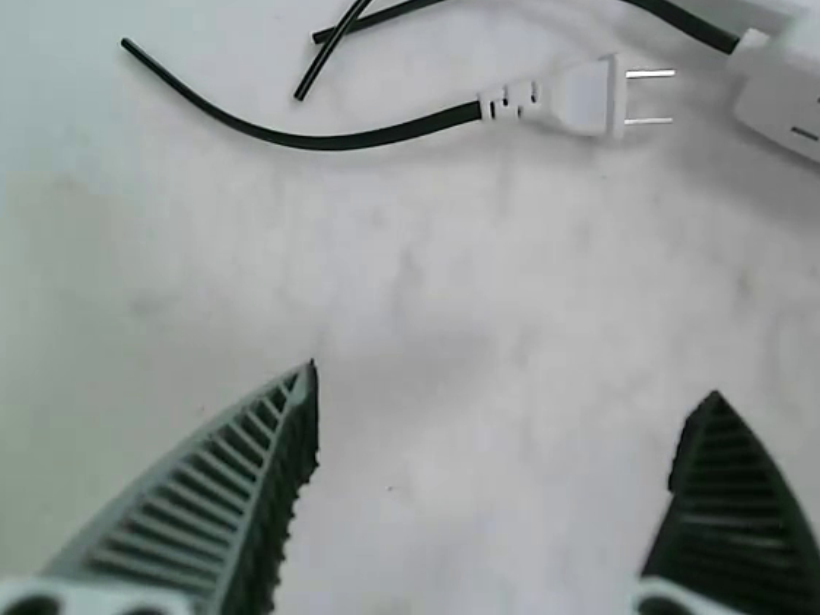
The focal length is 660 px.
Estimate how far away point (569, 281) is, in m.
0.168
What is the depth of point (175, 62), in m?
0.201
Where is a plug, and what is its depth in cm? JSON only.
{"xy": [581, 100], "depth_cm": 16.7}
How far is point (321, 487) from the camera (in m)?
0.164
